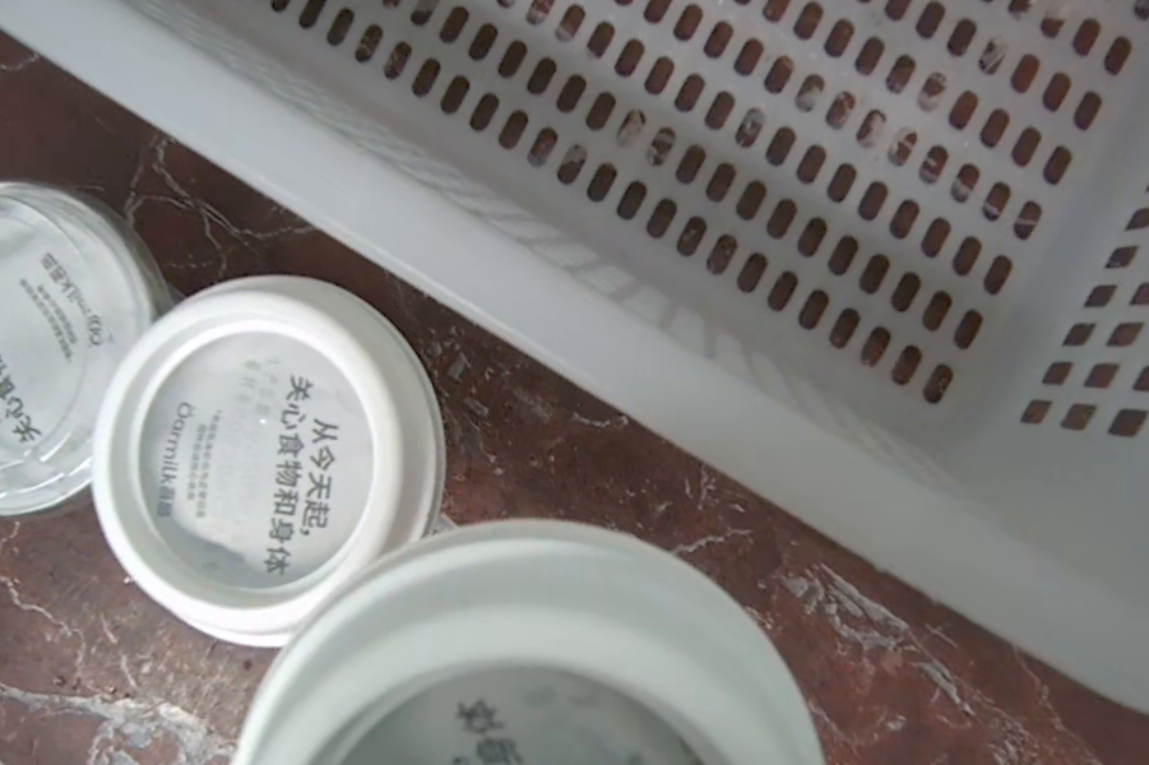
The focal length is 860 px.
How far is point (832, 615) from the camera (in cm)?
23.8
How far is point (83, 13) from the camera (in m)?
0.148
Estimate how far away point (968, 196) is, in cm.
23.8
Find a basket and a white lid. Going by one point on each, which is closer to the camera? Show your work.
Basket: at (1144, 282), depth ≈ 20.4 cm
White lid: at (268, 436), depth ≈ 17.9 cm
Compare the depths: 17.9 < 20.4
Answer: white lid
